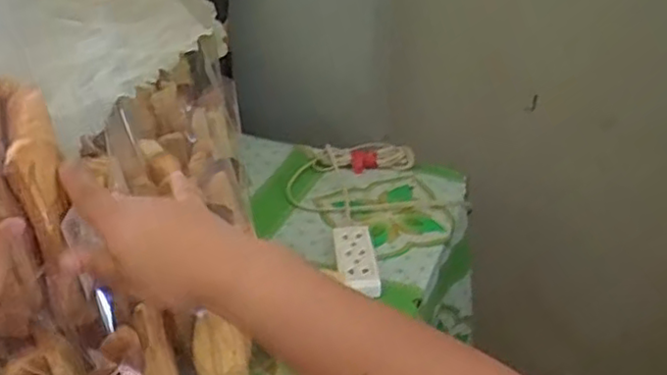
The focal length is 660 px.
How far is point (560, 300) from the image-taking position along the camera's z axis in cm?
160.4

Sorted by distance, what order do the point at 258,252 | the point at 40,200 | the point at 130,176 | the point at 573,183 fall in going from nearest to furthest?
the point at 258,252 < the point at 40,200 < the point at 130,176 < the point at 573,183

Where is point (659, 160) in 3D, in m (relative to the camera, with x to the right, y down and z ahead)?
(0.571, -0.047, 1.162)

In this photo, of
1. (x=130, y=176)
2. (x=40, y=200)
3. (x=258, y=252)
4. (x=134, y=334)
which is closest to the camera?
(x=258, y=252)

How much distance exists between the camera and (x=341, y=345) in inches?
13.29

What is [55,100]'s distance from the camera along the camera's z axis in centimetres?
58.2

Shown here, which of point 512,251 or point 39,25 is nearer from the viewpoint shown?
point 39,25

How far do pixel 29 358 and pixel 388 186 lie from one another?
0.522 m

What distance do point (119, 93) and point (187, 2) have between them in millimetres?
362

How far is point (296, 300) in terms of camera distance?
34.4 cm

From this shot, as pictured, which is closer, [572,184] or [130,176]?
[130,176]

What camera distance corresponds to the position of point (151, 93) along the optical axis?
0.797m

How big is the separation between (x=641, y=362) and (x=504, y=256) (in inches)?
15.10

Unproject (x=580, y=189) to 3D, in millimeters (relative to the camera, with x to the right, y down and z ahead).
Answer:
(513, 5, 1381)

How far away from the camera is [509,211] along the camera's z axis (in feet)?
5.207

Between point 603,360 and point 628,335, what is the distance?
0.122m

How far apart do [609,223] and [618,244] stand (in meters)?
0.050

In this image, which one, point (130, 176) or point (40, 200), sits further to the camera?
point (130, 176)

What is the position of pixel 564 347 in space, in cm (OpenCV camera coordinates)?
(57.7, 39.8, 165.8)

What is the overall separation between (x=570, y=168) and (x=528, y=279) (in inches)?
15.01

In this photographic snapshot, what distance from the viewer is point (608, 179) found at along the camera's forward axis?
51.30 inches

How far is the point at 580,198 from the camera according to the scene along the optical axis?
55.35 inches

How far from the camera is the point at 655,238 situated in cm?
129.7
